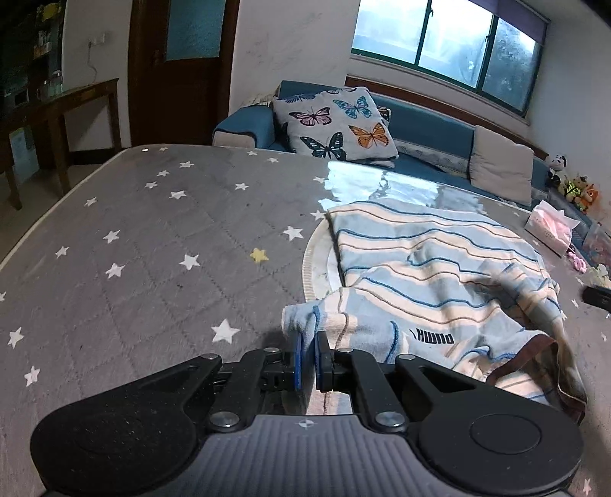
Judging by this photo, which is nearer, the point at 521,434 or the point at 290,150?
the point at 521,434

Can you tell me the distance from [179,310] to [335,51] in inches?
76.18

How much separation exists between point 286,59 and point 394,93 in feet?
2.792

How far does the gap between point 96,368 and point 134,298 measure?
0.264ft

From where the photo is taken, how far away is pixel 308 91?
5.042ft

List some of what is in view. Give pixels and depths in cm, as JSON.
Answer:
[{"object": "butterfly cushion", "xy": [336, 122], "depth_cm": 134.9}, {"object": "blue sofa", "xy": [420, 115], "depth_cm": 156.0}, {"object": "round white disc", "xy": [315, 260], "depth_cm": 30.9}, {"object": "grey star-patterned table", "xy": [152, 237], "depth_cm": 29.9}]

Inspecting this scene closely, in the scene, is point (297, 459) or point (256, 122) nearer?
point (297, 459)

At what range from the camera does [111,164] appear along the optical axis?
0.442 m

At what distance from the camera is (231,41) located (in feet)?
4.509

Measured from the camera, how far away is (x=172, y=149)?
1.683 ft

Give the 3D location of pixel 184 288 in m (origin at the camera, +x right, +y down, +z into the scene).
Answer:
(-0.116, 0.018, 0.252)

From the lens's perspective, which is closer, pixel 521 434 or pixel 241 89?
pixel 521 434

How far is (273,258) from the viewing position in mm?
303

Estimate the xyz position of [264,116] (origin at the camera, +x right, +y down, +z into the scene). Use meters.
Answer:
(-0.216, -0.777, 1.277)

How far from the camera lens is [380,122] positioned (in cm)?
141.7

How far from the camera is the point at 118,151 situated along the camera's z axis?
6.011ft

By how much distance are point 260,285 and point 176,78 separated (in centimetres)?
223.6

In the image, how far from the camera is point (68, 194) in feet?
1.141
